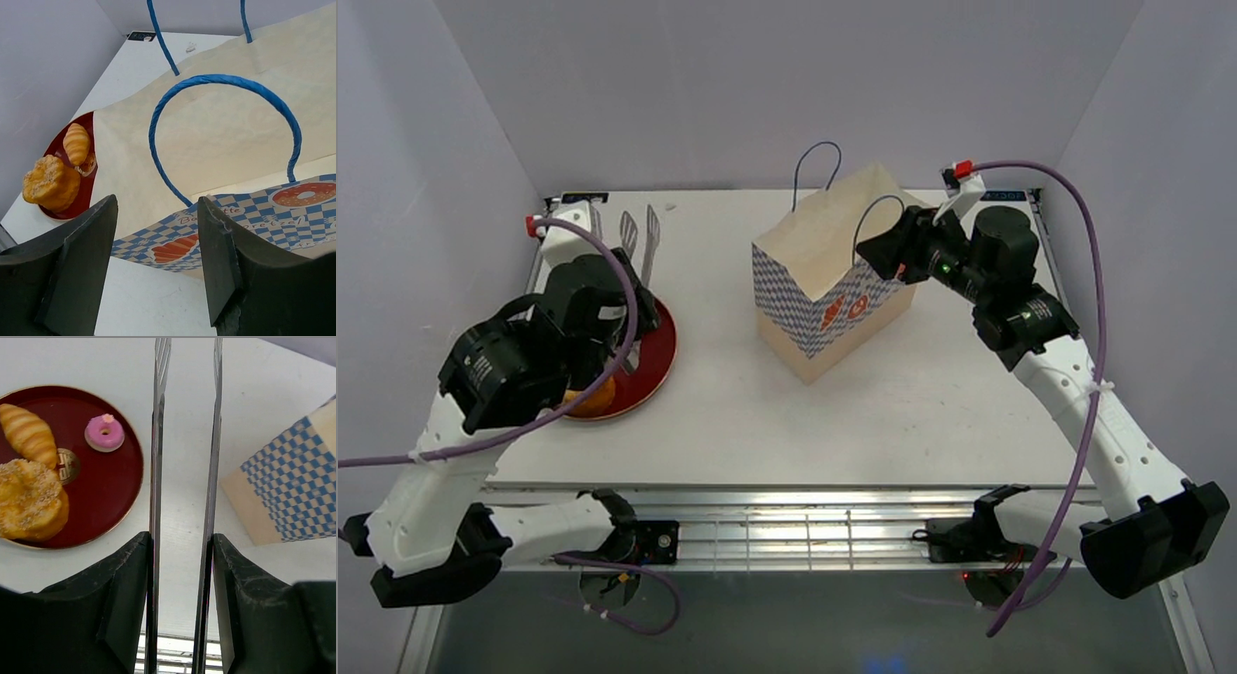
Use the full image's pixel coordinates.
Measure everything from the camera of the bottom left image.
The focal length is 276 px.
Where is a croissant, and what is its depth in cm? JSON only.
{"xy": [28, 433], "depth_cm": 45.0}
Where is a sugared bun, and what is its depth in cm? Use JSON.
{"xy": [21, 501], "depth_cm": 40.9}
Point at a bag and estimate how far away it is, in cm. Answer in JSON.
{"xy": [322, 472], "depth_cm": 32.3}
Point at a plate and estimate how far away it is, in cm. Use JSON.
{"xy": [106, 499], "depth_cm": 50.5}
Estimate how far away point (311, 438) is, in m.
0.313
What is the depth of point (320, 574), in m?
0.583
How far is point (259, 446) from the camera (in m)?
0.608
